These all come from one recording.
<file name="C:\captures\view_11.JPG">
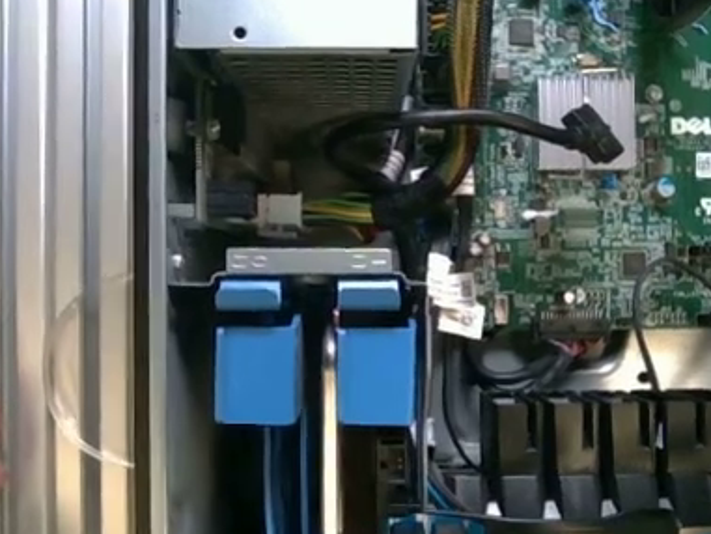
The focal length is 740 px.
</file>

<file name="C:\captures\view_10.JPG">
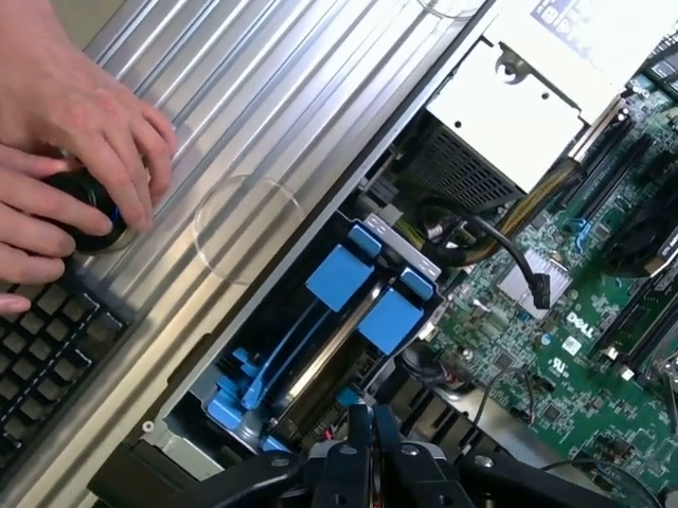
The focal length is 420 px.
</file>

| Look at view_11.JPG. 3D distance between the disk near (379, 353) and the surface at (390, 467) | 33 mm |
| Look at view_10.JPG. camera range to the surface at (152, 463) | 183 mm |
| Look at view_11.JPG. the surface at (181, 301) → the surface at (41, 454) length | 213 mm |
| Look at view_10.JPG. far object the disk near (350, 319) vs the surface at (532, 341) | The surface at (532, 341) |
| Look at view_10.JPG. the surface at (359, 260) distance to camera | 202 mm |
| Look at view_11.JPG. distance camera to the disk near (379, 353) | 201 mm |
